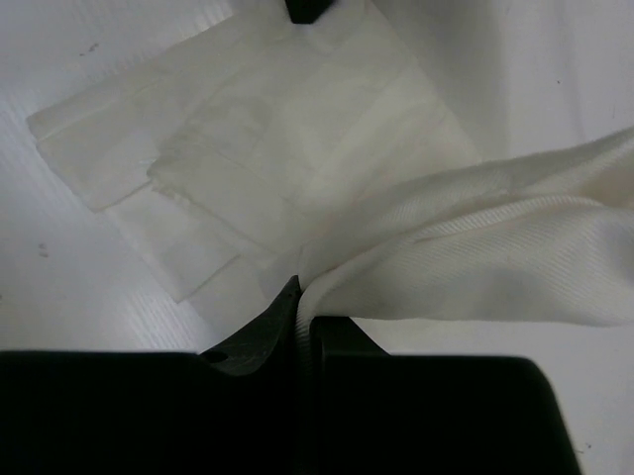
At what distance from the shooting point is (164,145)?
0.23m

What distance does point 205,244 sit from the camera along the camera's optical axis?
251mm

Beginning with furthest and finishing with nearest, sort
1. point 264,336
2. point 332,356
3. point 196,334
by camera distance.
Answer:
point 196,334 → point 264,336 → point 332,356

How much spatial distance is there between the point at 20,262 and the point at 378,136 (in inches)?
9.28

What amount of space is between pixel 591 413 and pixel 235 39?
18.46 inches

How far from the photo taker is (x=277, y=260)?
0.26 metres

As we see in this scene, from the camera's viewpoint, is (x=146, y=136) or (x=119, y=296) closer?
(x=146, y=136)

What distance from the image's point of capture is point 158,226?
0.24 meters

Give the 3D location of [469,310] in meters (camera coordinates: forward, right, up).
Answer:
(0.158, 0.058, -0.031)

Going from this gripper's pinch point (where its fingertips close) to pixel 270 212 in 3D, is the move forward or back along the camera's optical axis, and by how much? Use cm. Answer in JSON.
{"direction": "forward", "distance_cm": 10.2}

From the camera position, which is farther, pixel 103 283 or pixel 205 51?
pixel 103 283

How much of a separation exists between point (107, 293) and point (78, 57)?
140 millimetres

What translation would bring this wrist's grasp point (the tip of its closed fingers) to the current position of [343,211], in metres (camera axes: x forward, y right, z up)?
(0.112, 0.017, 0.035)

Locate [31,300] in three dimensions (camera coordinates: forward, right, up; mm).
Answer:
(241, -185, -41)

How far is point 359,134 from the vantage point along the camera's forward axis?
25.1 centimetres

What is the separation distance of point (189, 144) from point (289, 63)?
7.7cm

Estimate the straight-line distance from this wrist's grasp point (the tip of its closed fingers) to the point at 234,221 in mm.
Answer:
115

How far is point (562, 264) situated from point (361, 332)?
0.307 feet

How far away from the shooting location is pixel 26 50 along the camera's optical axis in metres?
0.20

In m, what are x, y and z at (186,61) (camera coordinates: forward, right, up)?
(0.219, -0.079, 0.098)

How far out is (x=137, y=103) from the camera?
0.719 feet

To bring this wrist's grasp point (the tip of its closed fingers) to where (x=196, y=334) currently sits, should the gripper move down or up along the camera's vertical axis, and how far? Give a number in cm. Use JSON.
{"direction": "down", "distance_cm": 5.1}

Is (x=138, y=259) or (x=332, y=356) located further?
(x=138, y=259)

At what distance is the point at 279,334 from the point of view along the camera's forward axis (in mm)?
88

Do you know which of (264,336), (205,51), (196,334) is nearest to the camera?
(264,336)

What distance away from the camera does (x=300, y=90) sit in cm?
23.7

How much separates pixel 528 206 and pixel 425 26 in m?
0.15
